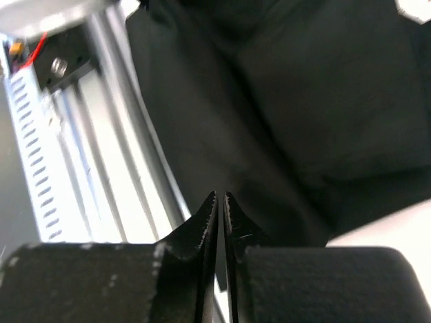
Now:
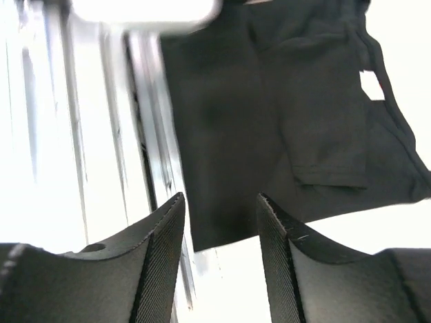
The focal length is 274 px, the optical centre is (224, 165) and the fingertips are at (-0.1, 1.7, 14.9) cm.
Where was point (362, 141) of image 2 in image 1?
[416, 93]
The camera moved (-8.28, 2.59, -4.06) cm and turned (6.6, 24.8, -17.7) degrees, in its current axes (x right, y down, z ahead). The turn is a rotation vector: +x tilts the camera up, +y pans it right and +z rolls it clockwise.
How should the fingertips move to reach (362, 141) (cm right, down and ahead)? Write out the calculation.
Same point in image 1: (416, 93)
Lens distortion: small
Without the rotation = (416, 93) rotated by (-6.6, -24.8, 17.7) degrees = (279, 169)
Disparity in x = 279 − 362 = -83 px
Pixels from centre = 279 − 224 = 55 px
Depth = (focal length × move right − pixels from centre × move ahead) ÷ disparity = (274 × (-8.28) − 55 × (-4.06)) ÷ (-83) = (-2268.72 − (-223.3)) ÷ (-83) = -2045.42 ÷ (-83) = 24.6 cm
Right of the camera = (x − centre x) × depth ÷ focal length = (362 − 224) × 24.6 ÷ 274 = 12.4 cm
Down from the camera = (y − centre y) × depth ÷ focal length = (141 − 165) × 24.6 ÷ 274 = -2.2 cm
Offset = (right, down, depth) − fingertips = (12.4, -2.2, 24.6) − (-0.1, 1.7, 14.9) = (12.5, -3.9, 9.7) cm
Would closing now pinch that exact spot? no
